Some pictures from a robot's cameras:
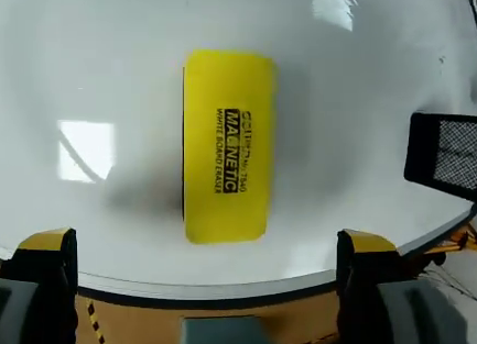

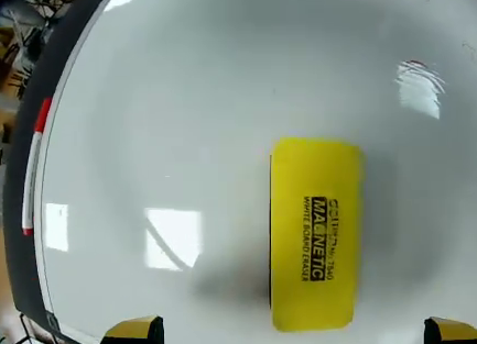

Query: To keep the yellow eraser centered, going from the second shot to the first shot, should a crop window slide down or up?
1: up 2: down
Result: 1
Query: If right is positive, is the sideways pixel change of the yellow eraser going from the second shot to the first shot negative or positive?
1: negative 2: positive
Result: 1
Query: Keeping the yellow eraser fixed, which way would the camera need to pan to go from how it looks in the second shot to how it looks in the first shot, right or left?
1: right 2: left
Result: 1
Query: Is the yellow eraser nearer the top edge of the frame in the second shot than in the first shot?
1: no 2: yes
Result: 1
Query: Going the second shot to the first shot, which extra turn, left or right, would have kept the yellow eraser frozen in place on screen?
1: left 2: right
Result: 1
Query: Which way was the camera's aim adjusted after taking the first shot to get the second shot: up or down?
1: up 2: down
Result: 1
